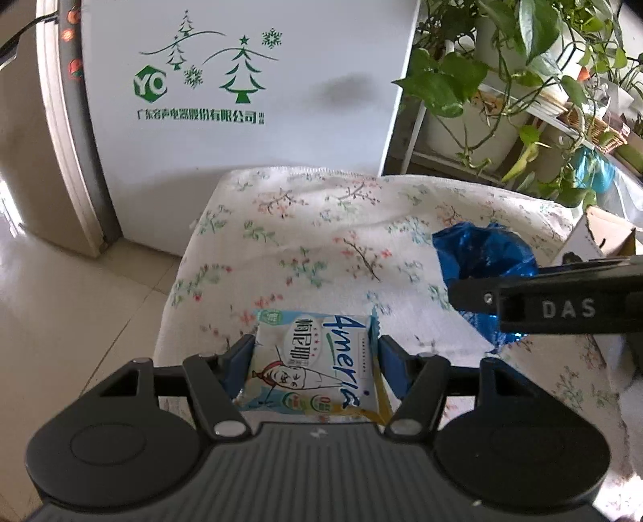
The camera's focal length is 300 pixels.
**Question:** To centre the blue foil bag located at [469, 251] in view, should the wrist camera pan right or left?
**Answer:** right

**Question:** To push the blue foil bag located at [469, 251] off the nearer of the photo's left and right edges, which side of it do I poke, right or left?
**Answer:** left

